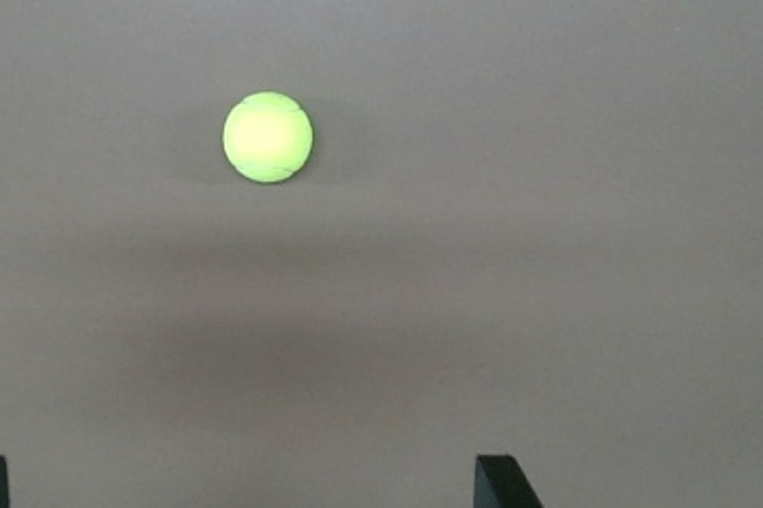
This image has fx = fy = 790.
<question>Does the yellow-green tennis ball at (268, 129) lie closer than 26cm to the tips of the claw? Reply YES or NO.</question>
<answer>NO.</answer>
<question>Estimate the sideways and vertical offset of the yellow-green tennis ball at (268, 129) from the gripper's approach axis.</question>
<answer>Left 0.9cm and up 5.6cm.</answer>
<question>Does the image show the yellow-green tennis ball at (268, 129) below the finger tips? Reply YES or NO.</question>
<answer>NO.</answer>
